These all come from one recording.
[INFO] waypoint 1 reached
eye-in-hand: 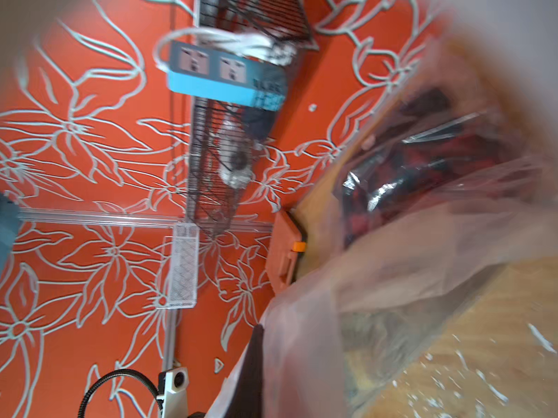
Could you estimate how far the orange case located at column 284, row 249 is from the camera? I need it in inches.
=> approx. 33.1 in
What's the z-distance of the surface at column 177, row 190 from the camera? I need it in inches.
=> approx. 30.1 in
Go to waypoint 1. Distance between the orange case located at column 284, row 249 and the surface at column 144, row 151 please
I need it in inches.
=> approx. 20.6 in
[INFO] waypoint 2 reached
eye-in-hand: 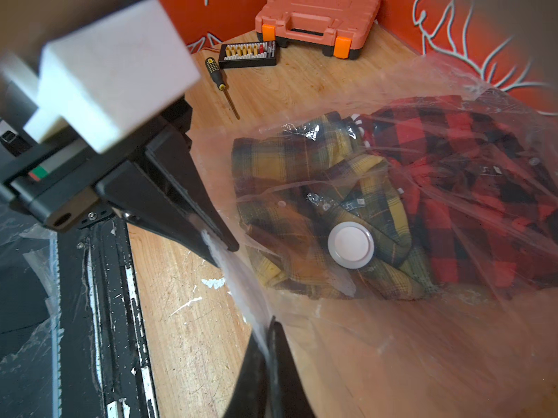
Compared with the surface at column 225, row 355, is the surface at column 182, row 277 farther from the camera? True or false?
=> true
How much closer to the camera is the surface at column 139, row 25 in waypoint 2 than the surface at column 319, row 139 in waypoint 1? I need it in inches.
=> 22.8 in
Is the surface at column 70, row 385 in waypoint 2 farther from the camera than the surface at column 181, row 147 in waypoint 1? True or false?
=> false
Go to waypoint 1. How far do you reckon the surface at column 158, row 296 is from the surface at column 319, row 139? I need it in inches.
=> approx. 28.8 in
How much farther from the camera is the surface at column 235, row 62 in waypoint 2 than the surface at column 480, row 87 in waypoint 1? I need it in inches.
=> 8.8 in
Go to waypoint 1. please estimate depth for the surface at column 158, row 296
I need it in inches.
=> approx. 32.0 in
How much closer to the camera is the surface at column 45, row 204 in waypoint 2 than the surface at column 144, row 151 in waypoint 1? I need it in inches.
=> 19.8 in
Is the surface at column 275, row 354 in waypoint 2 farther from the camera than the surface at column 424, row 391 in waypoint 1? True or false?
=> false
